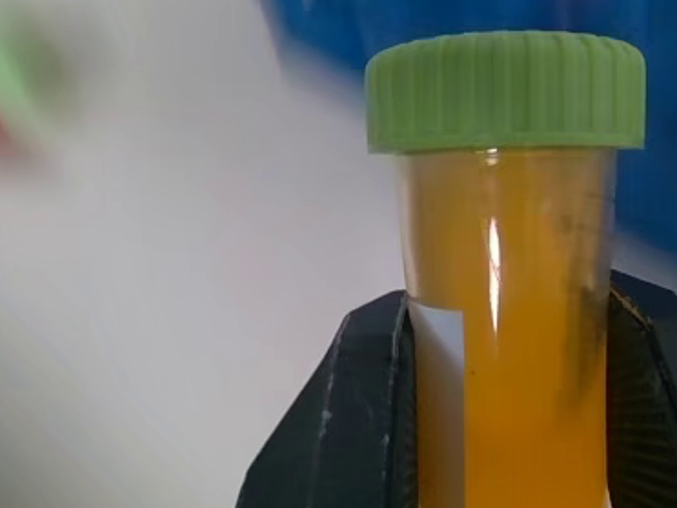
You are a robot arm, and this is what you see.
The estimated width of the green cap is 1.2 cm.
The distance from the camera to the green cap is 7.4 cm.
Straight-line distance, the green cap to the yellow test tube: 2.8 cm.
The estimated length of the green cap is 3.1 cm.
